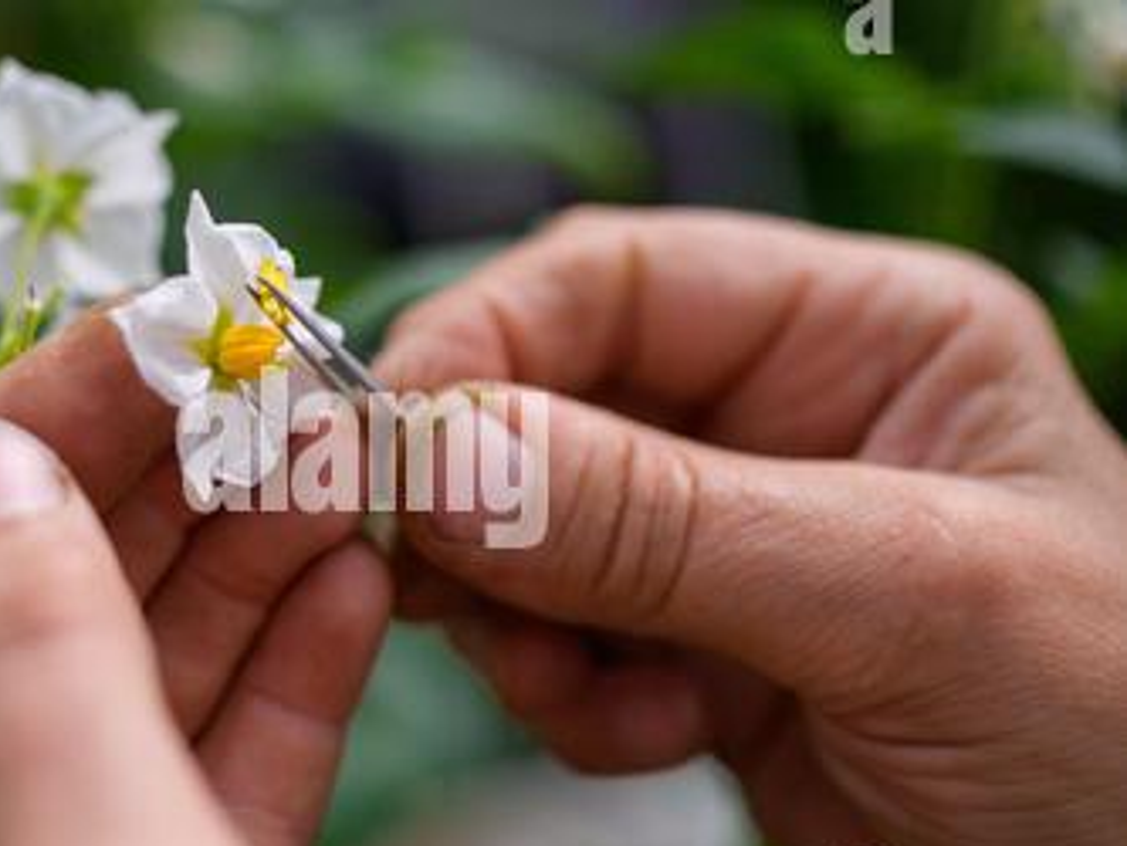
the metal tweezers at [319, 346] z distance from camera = 0.319 metres
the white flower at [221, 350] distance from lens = 0.306 metres
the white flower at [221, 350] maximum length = 0.031 metres
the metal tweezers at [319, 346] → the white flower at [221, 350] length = 0.016 metres
